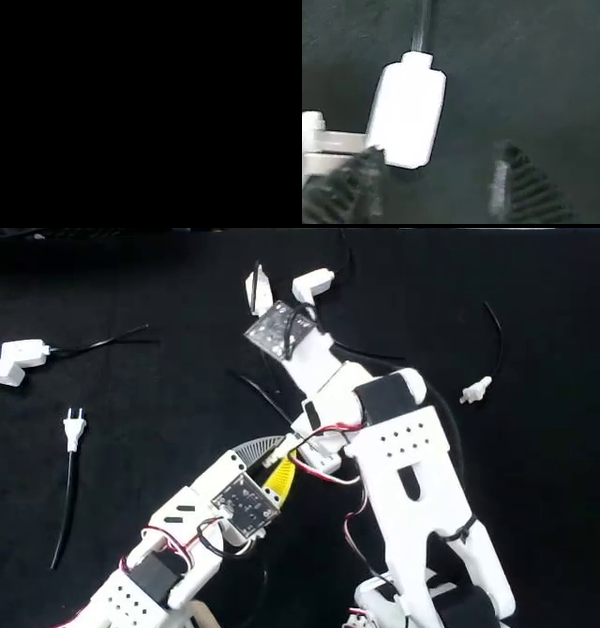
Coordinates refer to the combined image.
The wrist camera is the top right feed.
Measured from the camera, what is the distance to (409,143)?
0.217 metres

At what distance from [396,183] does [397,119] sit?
44mm

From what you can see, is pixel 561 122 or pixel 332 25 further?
pixel 561 122

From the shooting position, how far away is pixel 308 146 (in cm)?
12.7

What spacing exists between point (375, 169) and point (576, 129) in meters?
0.168

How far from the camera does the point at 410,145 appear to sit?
217 millimetres

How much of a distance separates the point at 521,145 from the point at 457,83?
0.052 m

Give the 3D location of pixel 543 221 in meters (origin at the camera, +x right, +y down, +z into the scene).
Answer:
(0.021, 0.025, 0.102)

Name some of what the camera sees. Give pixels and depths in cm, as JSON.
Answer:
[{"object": "outlet socket", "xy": [408, 116], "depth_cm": 21.6}]

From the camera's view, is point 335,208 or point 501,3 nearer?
point 335,208

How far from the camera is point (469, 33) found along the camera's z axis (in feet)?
0.772

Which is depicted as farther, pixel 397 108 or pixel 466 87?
pixel 466 87

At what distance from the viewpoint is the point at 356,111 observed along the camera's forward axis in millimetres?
231

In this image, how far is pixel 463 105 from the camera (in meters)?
0.241

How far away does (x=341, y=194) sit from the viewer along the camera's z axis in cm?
10.2

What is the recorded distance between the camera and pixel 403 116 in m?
0.216

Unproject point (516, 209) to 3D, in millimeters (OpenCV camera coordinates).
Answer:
(16, 23, 106)

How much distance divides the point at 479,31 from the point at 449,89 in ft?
0.116
